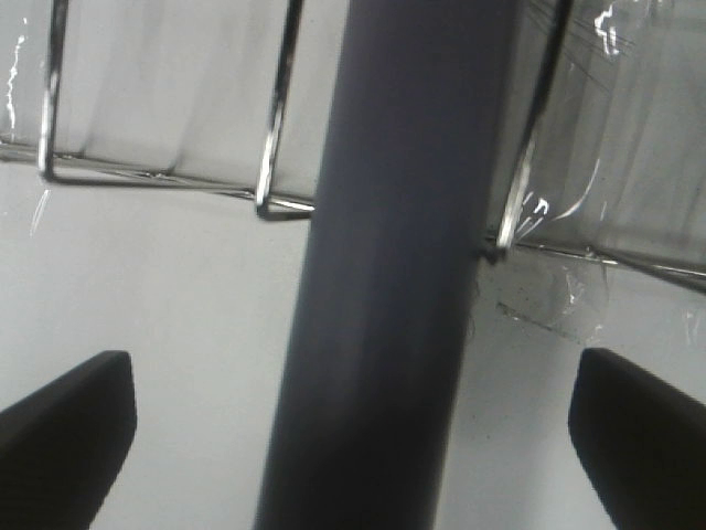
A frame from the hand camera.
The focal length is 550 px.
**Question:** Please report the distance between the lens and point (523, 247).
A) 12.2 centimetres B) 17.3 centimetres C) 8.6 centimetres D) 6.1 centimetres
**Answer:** B

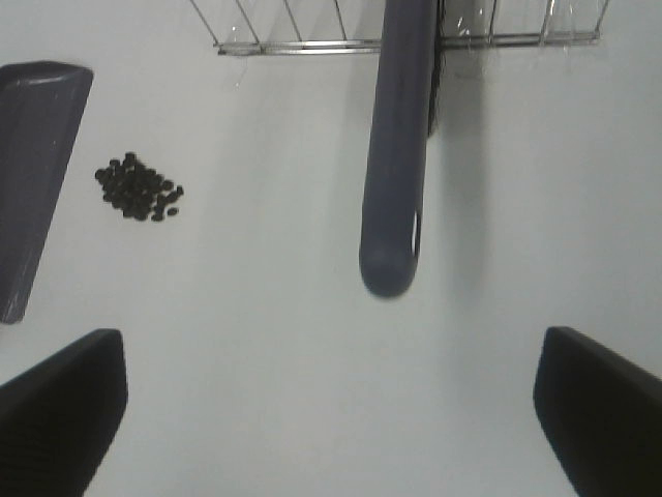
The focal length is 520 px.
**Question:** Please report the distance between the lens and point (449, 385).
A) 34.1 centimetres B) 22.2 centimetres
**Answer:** A

